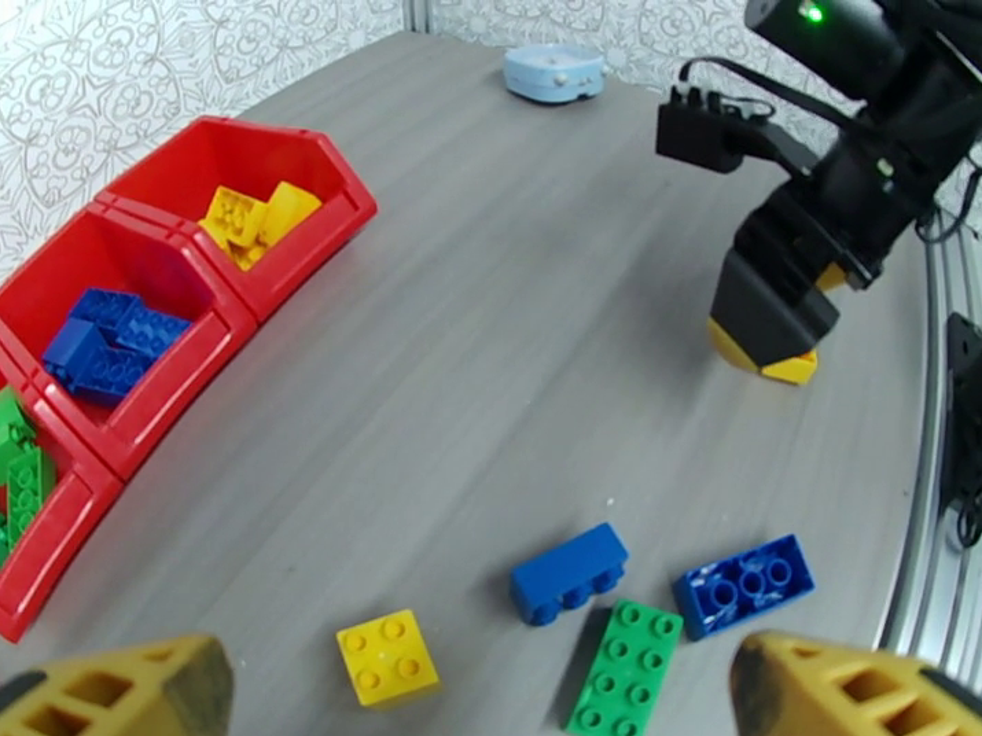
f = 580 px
<question>In the camera image, if the gripper moves a little to the left, is it moving toward or away from the green brick at (x=624, y=673)?
A: away from
B: toward</question>
<answer>A</answer>
<question>If the gripper were directly over the blue brick at (x=566, y=573) but should be over the yellow square brick at (x=385, y=657), which way should it shift to correct the error, right or left?
A: left
B: right</question>
<answer>A</answer>
<question>Which way would a fan aimed from the green brick at (x=624, y=673) at the yellow square brick at (x=385, y=657) push the air, left or right as seen by the camera?
A: left
B: right</question>
<answer>A</answer>
